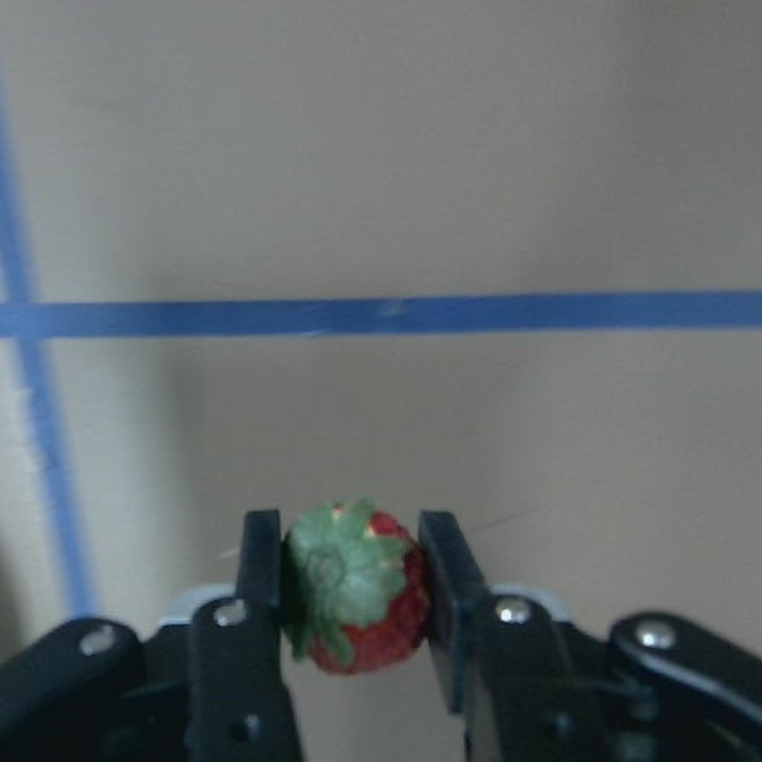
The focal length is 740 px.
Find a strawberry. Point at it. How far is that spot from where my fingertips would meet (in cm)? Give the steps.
Where the fingertips would meet: pixel (351, 558), depth ≈ 15.9 cm
Strawberry: pixel (354, 567), depth ≈ 13.4 cm
Forward = object depth - fingertip depth = 13.4 - 15.9 = -2.5 cm
Right of the fingertips ≈ -0.1 cm
Down from the fingertips ≈ -0.4 cm
Straight-line distance = √(forward² + right² + down²) = √((-2.5)² + (-0.1)² + (-0.4)²) = 2.5 cm
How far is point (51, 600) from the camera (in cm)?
23.4
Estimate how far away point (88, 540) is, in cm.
22.5
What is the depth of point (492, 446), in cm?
20.2
